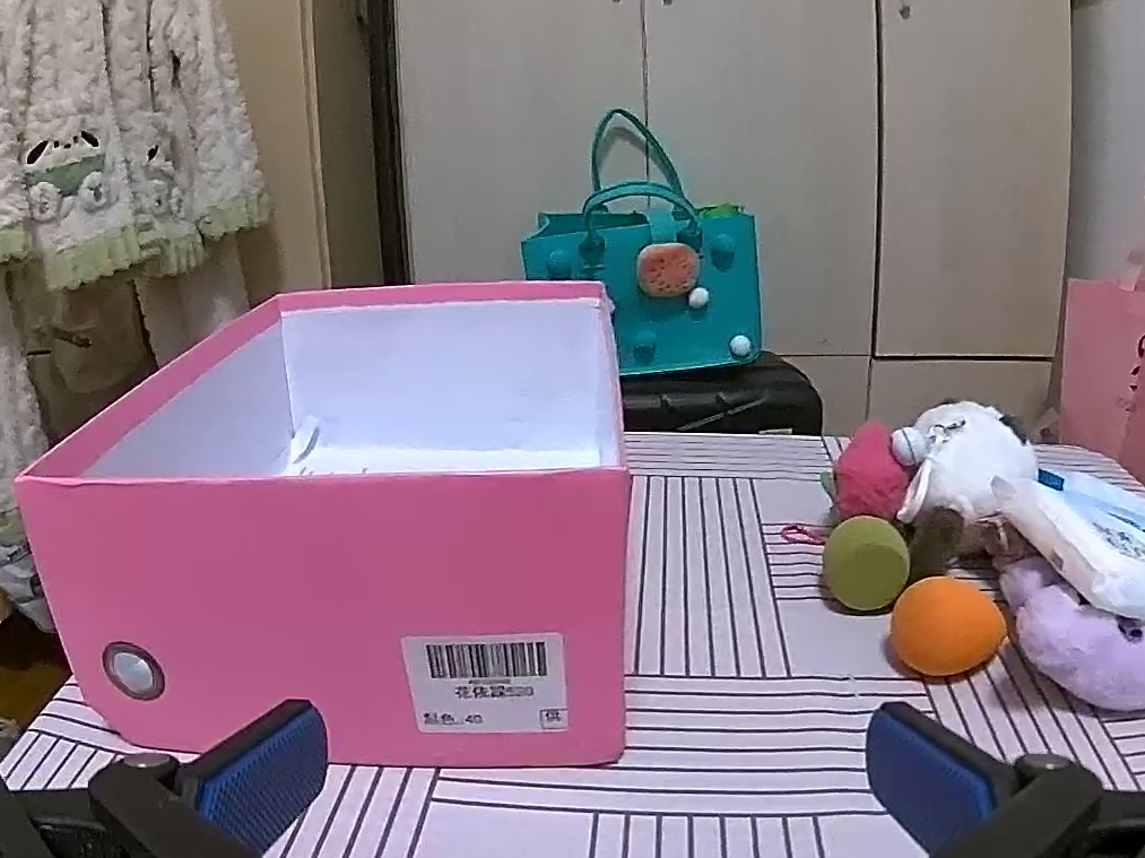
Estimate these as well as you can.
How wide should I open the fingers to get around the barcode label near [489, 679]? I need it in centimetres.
5 centimetres
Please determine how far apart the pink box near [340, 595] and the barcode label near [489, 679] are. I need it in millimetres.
55 millimetres
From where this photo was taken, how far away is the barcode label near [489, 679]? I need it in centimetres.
27 centimetres
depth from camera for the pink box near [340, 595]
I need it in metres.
0.25 metres
